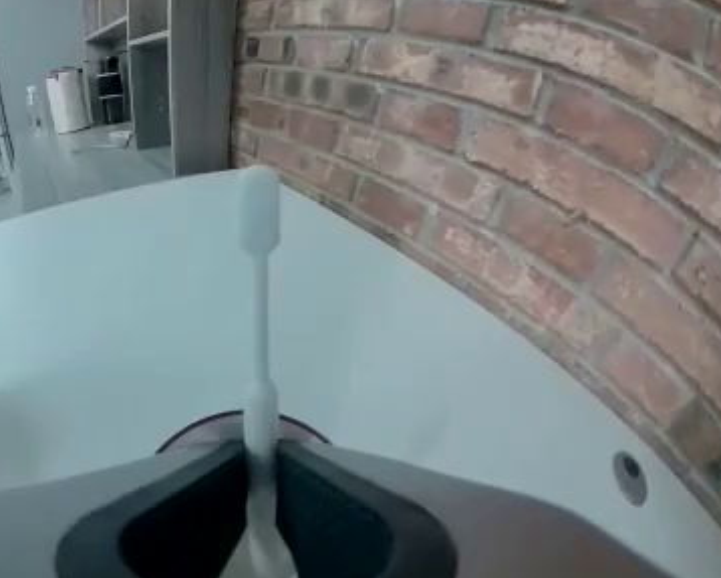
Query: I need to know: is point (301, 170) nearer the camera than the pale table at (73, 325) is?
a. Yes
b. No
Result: b.
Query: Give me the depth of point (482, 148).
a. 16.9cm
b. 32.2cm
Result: b.
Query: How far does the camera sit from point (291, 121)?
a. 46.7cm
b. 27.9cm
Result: a.
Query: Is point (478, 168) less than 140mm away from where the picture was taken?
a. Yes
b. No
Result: b.
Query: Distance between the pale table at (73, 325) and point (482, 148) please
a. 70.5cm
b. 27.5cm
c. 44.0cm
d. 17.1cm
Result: c.
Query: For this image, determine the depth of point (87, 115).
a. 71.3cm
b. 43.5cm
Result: a.
